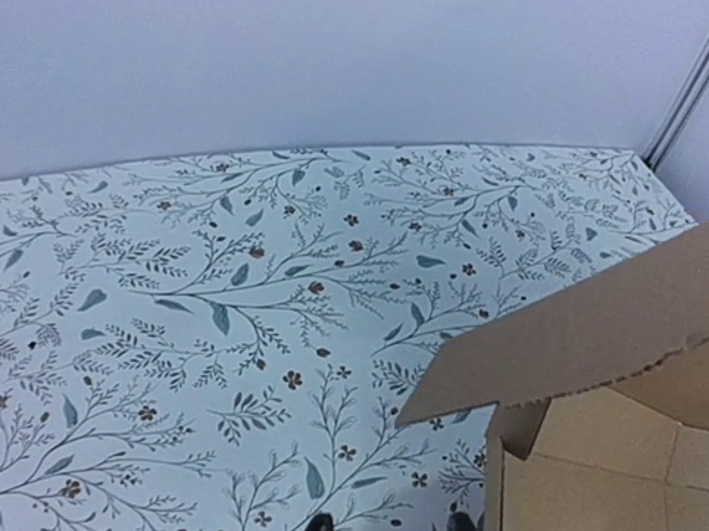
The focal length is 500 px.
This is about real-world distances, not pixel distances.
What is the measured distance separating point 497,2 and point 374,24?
16.1cm

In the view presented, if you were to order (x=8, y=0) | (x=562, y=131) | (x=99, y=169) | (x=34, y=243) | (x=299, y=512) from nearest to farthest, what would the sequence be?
(x=299, y=512), (x=8, y=0), (x=34, y=243), (x=99, y=169), (x=562, y=131)

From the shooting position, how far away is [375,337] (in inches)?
18.30

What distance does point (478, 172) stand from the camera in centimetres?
67.4

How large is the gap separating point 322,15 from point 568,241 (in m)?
0.412

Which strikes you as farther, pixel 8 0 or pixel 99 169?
pixel 99 169

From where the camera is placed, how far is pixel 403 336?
471mm

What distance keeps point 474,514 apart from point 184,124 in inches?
20.47

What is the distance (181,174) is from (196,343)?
24.0 centimetres

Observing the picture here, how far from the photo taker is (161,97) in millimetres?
532

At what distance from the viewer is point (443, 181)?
0.644 meters

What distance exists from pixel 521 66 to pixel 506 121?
0.307ft

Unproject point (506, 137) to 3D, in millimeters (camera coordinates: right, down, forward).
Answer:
(233, -199, 733)

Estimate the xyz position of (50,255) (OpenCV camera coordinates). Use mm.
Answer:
(-321, -12, 464)

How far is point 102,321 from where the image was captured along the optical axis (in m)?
0.426

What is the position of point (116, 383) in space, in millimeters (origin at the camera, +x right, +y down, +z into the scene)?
(-205, 99, 390)

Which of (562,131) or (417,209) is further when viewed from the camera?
(562,131)

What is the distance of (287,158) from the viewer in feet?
2.046

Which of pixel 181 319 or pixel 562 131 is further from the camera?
pixel 562 131

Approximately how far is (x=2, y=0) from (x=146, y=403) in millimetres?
425

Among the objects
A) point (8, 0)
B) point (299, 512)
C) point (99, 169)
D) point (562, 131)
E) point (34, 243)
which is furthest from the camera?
point (562, 131)

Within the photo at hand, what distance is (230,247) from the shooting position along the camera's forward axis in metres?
0.510

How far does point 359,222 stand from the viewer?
0.565m
